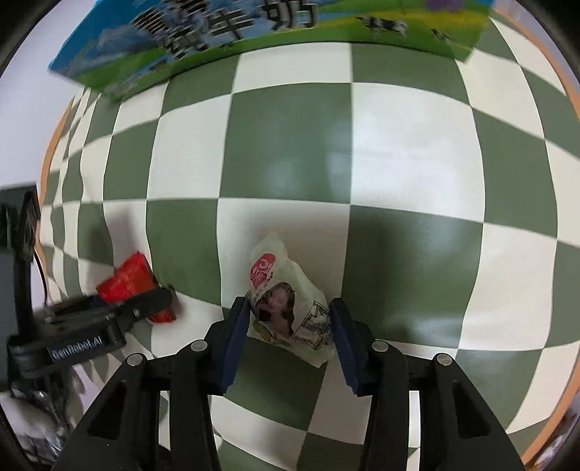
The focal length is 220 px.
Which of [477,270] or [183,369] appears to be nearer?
[183,369]

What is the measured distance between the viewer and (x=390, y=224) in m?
0.097

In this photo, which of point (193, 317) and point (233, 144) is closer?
point (233, 144)

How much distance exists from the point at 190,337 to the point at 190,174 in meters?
0.115

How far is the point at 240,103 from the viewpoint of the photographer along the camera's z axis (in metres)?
0.112

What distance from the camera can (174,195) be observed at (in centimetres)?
13.1

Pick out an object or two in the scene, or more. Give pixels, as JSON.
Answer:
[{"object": "red packet", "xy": [127, 279]}]

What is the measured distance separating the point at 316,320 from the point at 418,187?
0.081 m

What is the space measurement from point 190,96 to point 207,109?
25mm

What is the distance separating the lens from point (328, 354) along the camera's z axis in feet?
0.346

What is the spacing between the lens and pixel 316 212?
0.109 meters

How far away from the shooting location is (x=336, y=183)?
10.4 centimetres

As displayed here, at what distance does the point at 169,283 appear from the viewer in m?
0.148

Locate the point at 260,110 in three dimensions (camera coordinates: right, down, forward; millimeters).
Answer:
(-15, -77, 110)

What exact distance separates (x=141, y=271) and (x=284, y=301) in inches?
4.65

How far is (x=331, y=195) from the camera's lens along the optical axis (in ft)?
0.346

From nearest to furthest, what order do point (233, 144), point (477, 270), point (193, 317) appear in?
1. point (477, 270)
2. point (233, 144)
3. point (193, 317)

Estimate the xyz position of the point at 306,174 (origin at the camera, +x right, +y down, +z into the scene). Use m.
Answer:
(0.010, -0.036, 0.107)
